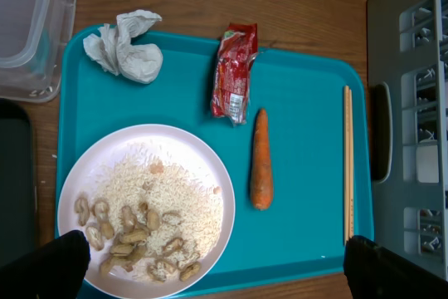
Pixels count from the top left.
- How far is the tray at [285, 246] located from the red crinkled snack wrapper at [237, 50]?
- Best guess: 10.4 inches.
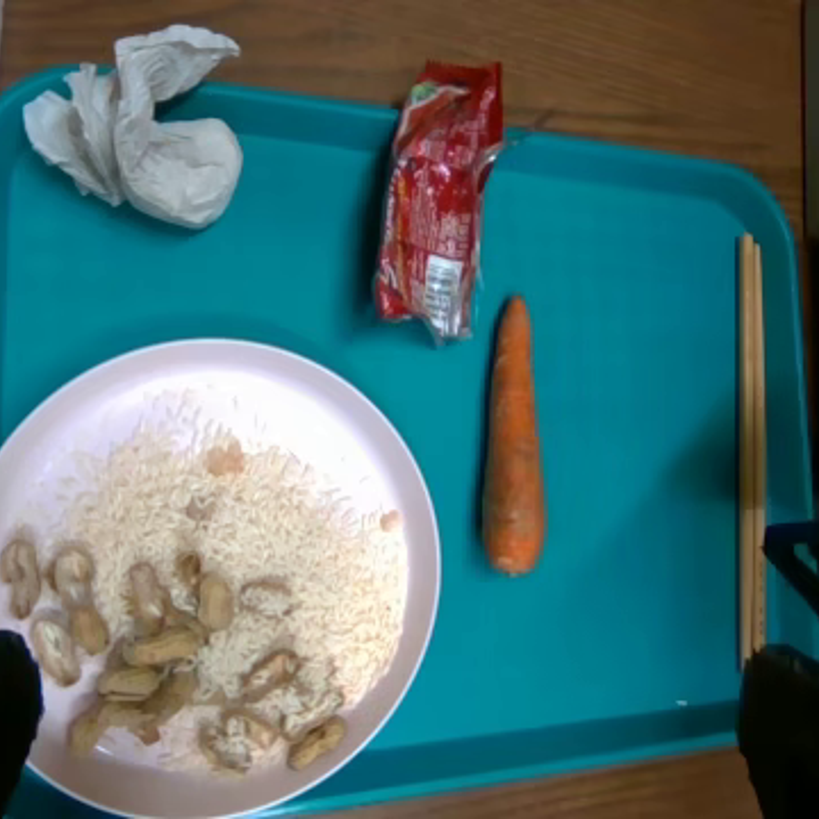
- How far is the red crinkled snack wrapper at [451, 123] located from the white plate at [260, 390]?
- Best guess: 5.9 inches.
